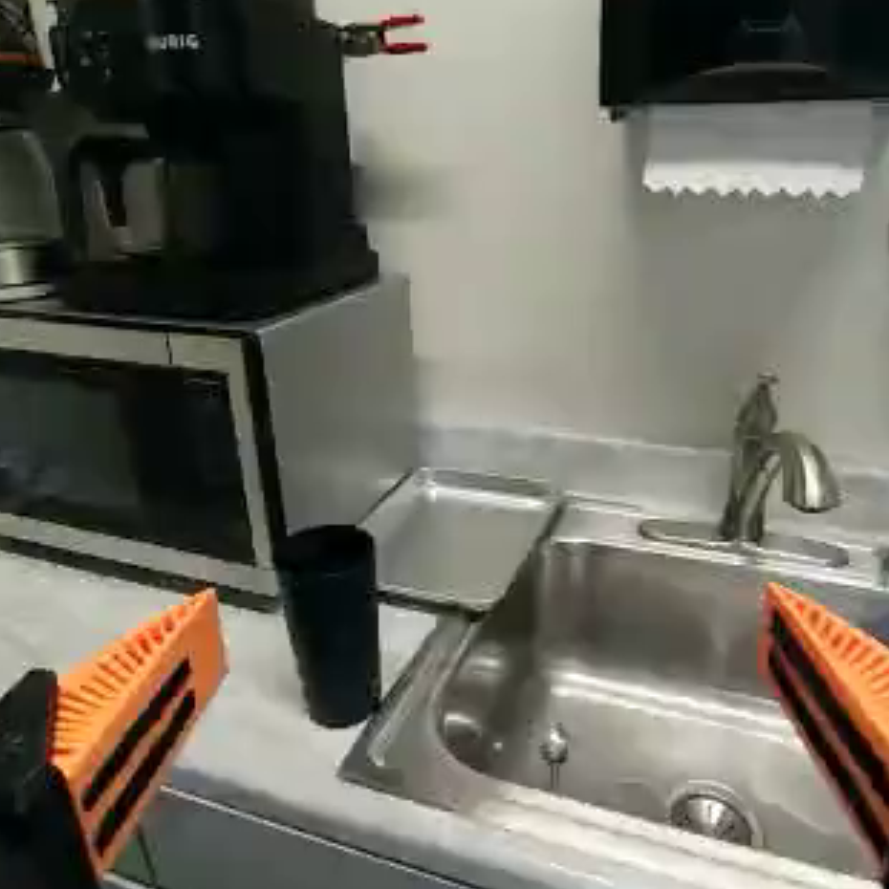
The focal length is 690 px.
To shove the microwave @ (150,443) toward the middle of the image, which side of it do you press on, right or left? left
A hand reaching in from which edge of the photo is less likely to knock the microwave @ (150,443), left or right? right
